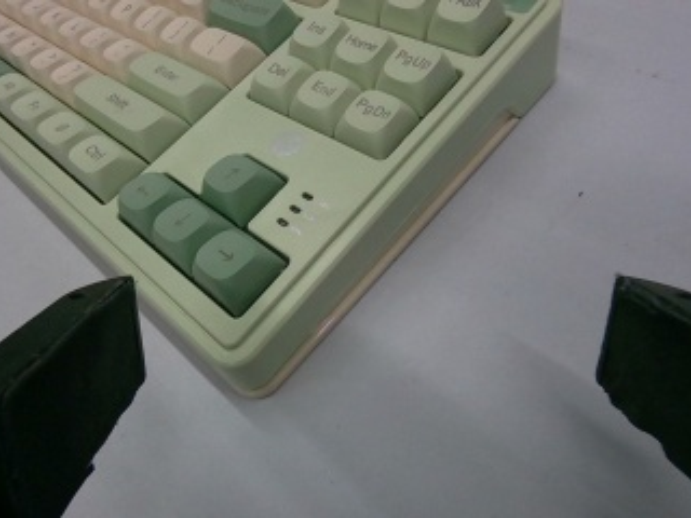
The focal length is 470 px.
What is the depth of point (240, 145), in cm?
14.3
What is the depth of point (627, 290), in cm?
7.7
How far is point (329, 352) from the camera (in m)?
0.128
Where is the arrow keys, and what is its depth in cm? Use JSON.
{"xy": [197, 221], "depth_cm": 12.3}
